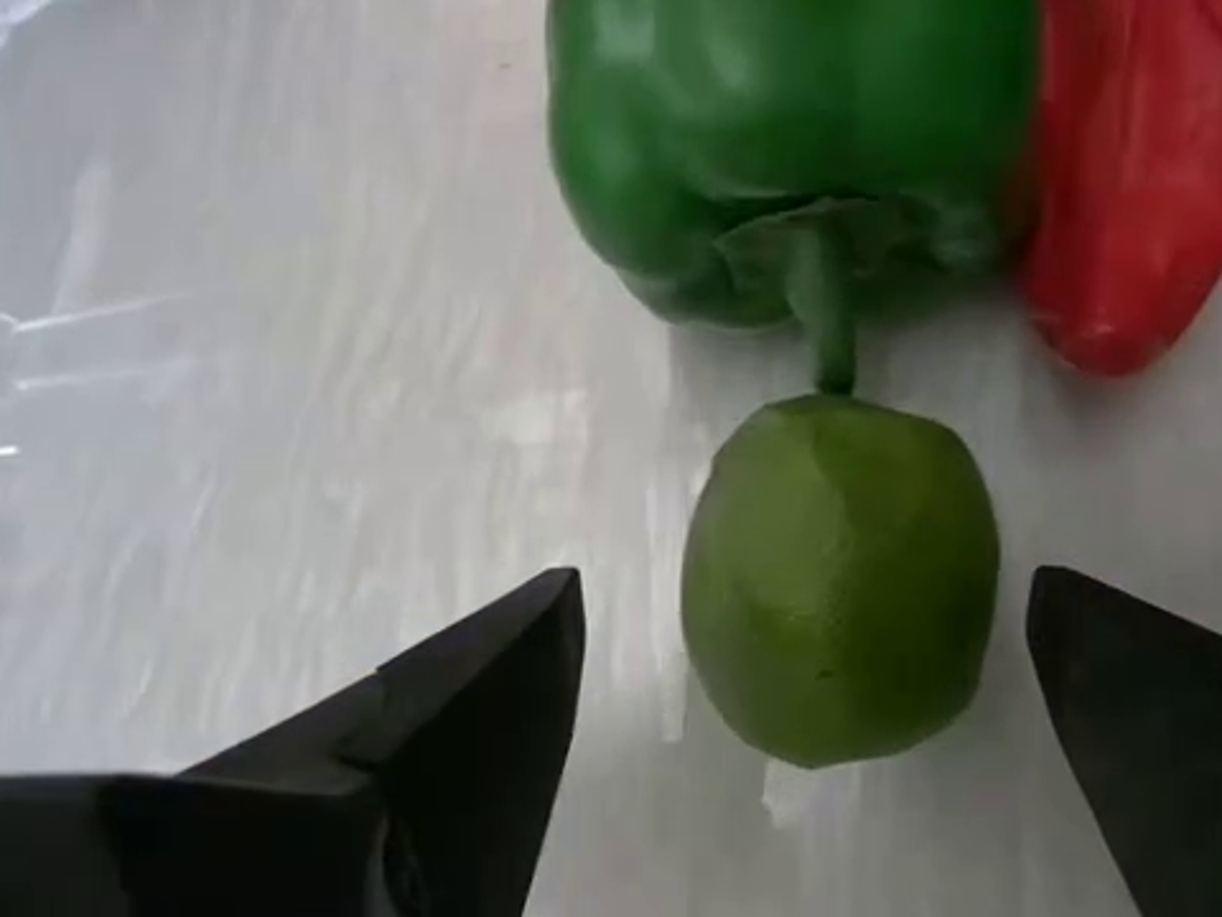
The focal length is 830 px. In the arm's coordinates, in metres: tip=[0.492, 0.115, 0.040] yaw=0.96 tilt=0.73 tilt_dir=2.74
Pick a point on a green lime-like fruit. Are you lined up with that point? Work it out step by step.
Green lime-like fruit: at (843, 543)
Spot straight below the gripper: (807, 610)
Error right in the image ≈ 0.006 m
Error up in the image ≈ 0.005 m
Image right, in the arm's axes = (cos(yaw), sin(yaw)) = (cos(0.96), sin(0.96)) = (0.574, 0.819)
Image up, in the arm's axes = (-sin(yaw), cos(yaw)) = (-0.819, 0.574)
Move = error right × image right + error up × image up = 0.006 × (0.574, 0.819) + 0.005 × (-0.819, 0.574) = (-0.001, 0.008) m
New position = tip + move = (0.492, 0.115) + (-0.001, 0.008) = (0.491, 0.123) m
Length of the move = √((-0.001)² + 0.008²) = 0.008 m
Lined up (within 0.02 m)? 0.008 < 0.02, so yes
